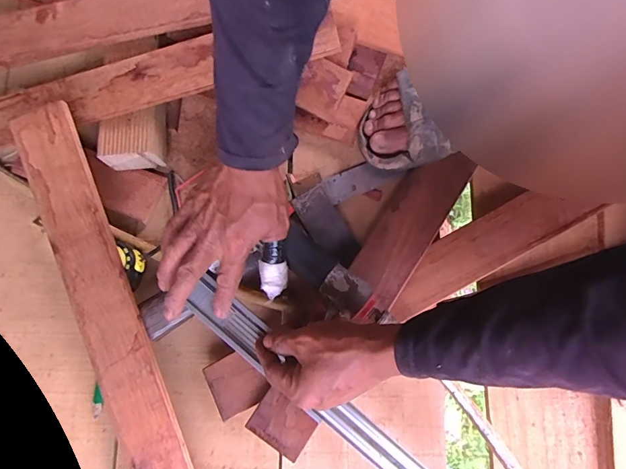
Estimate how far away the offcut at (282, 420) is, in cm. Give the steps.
Edge pixels: (257, 406), (306, 445)
Real span ≈ 6.6 cm
Span in pixels = √((306 - 257)² + (445 - 406)²) = 63 px
Focal length ≈ 400 px
Distance from the camera = focal length · real span / span in pixels = 400 · 6.6 / 63 = 41.9 cm
